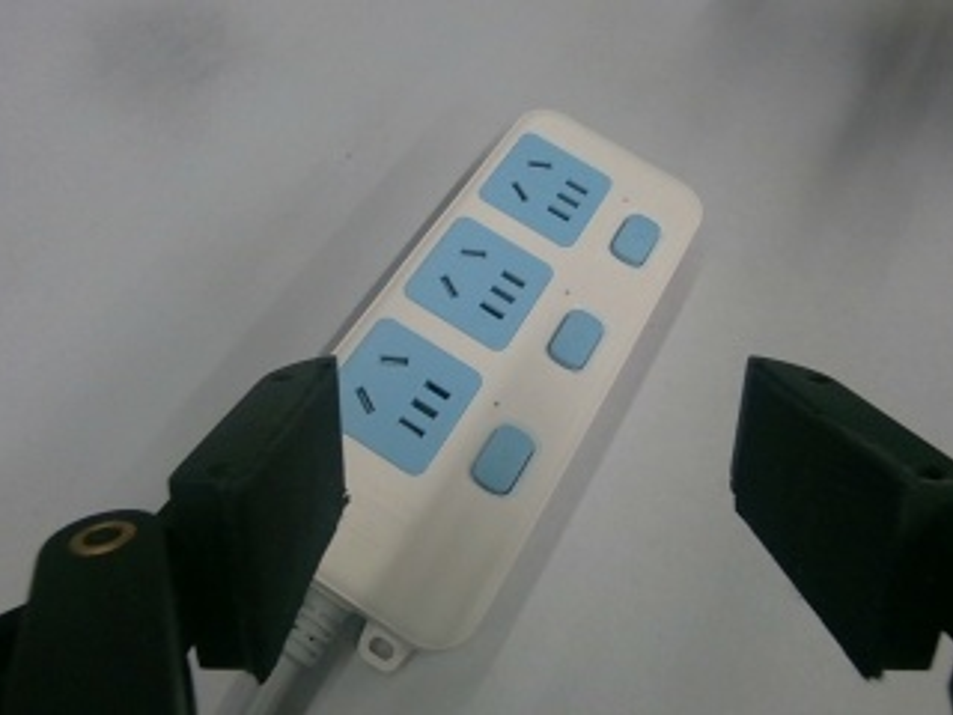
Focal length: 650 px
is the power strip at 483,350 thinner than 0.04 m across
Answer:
No.
